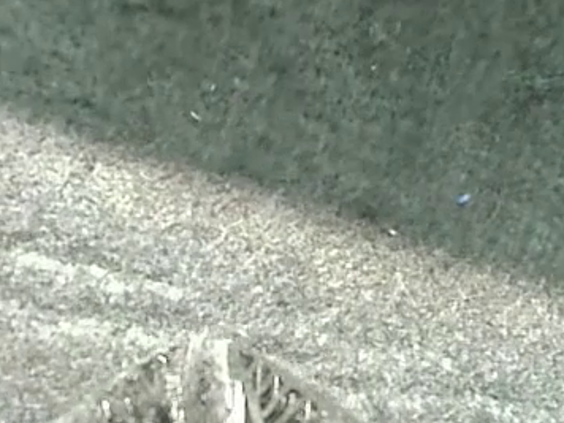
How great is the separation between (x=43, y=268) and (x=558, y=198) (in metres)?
0.10

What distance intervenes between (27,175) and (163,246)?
0.087 ft

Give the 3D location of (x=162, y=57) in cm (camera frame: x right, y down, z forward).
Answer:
(-2.2, -2.8, 13.1)

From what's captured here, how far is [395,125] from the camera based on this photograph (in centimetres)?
14.2

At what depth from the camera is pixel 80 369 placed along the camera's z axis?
0.12 meters

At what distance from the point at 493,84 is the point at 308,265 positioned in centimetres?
5.3

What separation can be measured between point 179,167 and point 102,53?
0.080ft

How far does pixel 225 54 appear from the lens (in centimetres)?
13.5

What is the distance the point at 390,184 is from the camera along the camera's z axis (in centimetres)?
13.9

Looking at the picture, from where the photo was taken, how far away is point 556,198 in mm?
145

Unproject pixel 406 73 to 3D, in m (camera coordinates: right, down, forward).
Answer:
(0.024, -0.027, 0.143)

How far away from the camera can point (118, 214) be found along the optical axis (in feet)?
0.41

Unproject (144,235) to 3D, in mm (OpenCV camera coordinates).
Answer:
(-24, 4, 127)

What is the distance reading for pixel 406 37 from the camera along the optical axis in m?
0.14

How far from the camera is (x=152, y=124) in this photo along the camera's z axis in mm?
130

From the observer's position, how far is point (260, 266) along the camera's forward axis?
0.434ft

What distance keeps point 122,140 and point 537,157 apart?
81 mm

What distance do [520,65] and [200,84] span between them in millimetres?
65
